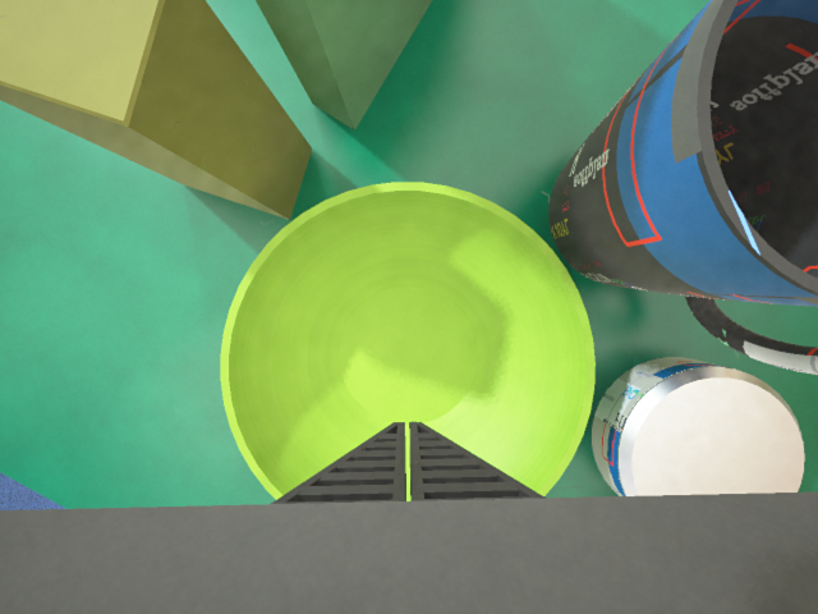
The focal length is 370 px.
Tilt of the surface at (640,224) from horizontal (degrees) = 88
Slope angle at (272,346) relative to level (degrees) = 44
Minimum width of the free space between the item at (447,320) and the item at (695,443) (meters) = 0.03
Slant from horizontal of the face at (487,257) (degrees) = 42
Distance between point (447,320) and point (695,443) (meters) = 0.13
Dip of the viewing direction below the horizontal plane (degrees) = 88
